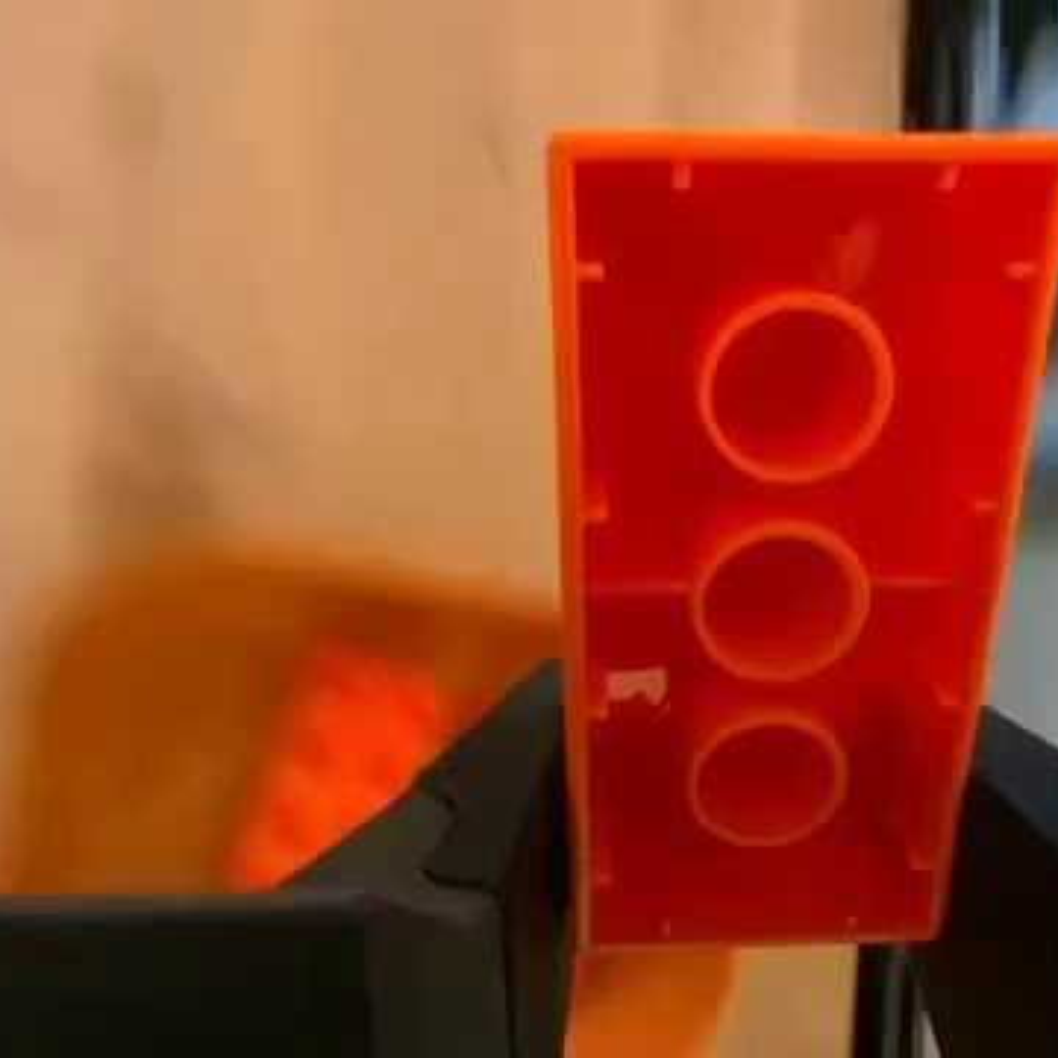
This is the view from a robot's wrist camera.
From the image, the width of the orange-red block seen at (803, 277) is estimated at 1.4 inches.
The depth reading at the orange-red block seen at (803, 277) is 2.6 inches.
